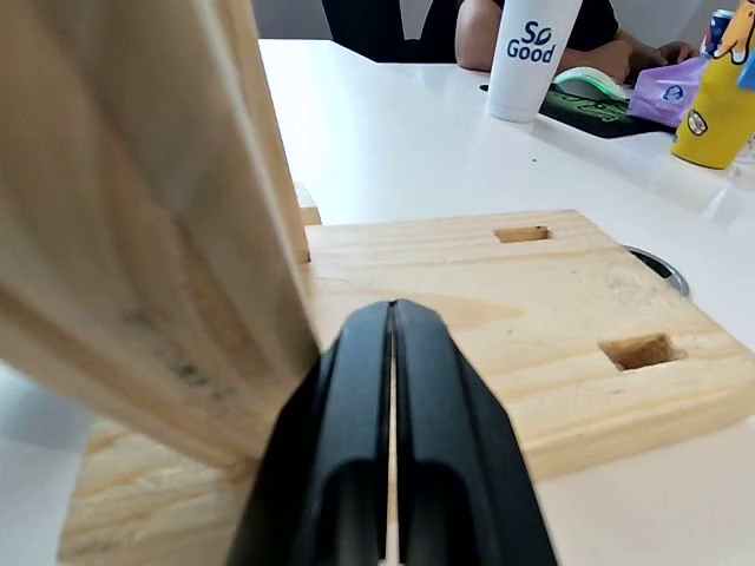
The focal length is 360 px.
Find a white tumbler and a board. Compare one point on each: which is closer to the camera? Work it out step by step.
White tumbler: at (536, 26), depth ≈ 39.4 cm
Board: at (606, 368), depth ≈ 13.3 cm
Comparison: 13.3 < 39.4
Closer: board
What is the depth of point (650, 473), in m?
0.128
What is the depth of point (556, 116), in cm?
49.1
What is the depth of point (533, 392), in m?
0.123
